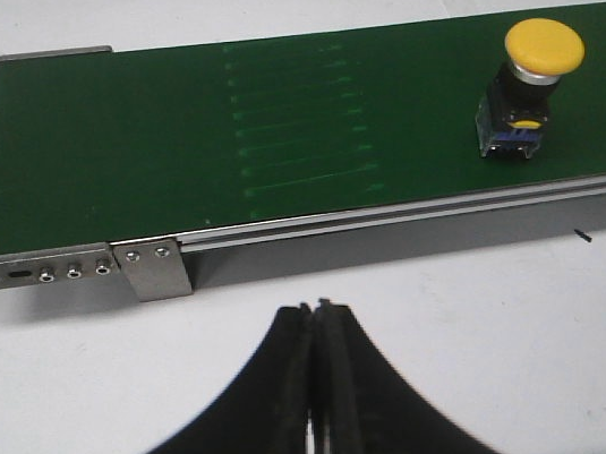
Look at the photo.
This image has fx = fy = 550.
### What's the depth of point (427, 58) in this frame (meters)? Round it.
Roughly 0.38 meters

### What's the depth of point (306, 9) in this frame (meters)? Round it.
Roughly 0.51 meters

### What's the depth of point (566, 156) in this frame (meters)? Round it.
Roughly 0.33 meters

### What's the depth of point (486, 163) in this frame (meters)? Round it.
Roughly 0.33 meters

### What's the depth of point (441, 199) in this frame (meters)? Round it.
Roughly 0.32 meters

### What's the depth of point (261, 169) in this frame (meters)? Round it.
Roughly 0.33 meters

